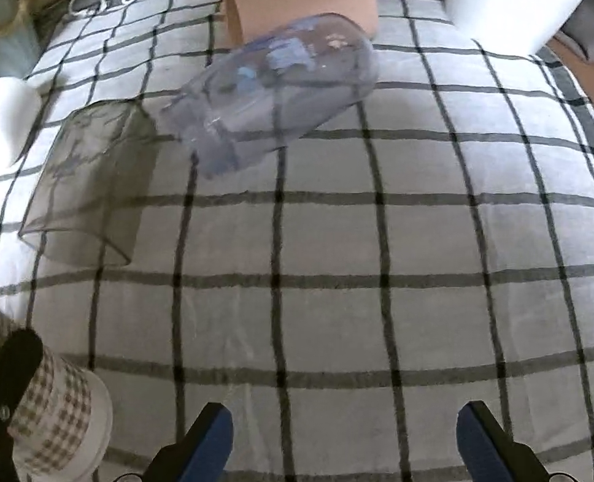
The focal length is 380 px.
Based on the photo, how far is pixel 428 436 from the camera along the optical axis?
0.16 metres

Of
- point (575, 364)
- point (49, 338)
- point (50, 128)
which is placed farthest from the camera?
point (50, 128)

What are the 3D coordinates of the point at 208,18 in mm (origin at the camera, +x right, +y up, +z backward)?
(-93, 226, -325)

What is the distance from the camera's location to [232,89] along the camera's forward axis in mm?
187

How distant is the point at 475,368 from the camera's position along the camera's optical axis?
0.17 m

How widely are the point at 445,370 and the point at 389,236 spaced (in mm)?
80

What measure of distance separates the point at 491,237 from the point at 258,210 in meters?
0.14

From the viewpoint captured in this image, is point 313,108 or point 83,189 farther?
point 313,108

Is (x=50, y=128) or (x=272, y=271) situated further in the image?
(x=50, y=128)

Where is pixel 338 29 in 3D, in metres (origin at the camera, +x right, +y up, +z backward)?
(0.020, 0.127, -0.199)

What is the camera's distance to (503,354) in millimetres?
174

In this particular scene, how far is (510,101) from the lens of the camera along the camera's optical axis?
25.4 cm

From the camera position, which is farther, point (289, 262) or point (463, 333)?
point (289, 262)

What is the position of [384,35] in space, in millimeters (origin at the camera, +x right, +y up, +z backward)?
(69, 185, -293)

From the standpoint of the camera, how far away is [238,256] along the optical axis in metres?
0.21

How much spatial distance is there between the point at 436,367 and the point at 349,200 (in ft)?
0.35

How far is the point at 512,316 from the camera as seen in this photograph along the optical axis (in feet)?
0.60

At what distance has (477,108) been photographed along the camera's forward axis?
25.0 cm

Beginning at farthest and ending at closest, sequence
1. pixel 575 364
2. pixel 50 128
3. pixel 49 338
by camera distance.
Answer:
pixel 50 128
pixel 49 338
pixel 575 364

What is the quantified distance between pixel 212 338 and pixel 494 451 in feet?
0.49

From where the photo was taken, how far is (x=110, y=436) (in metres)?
0.17

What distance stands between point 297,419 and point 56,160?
0.654 ft

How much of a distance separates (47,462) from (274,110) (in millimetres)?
206
